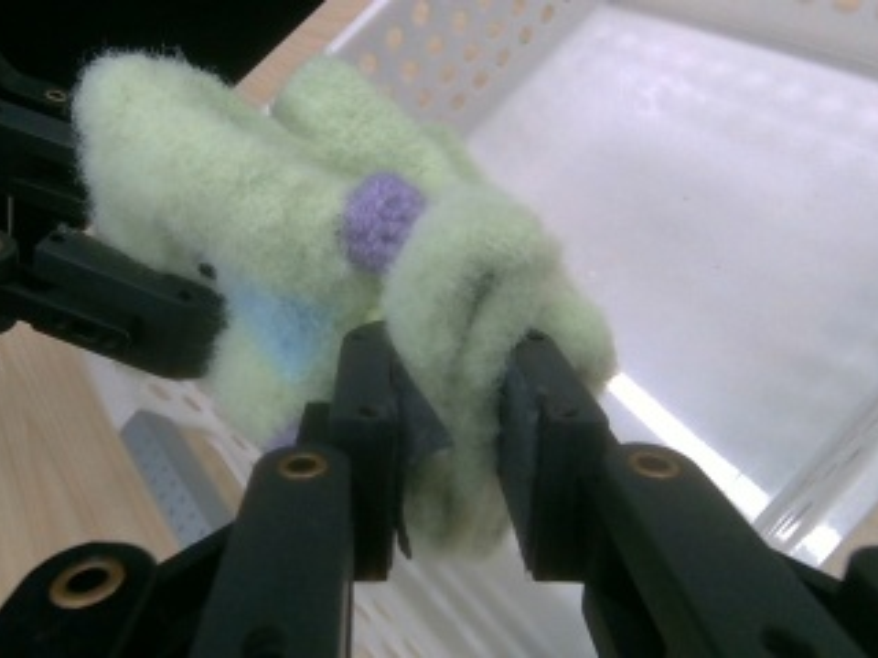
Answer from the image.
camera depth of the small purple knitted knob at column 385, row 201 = 9 centimetres
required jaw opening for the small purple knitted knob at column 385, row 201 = 1 centimetre
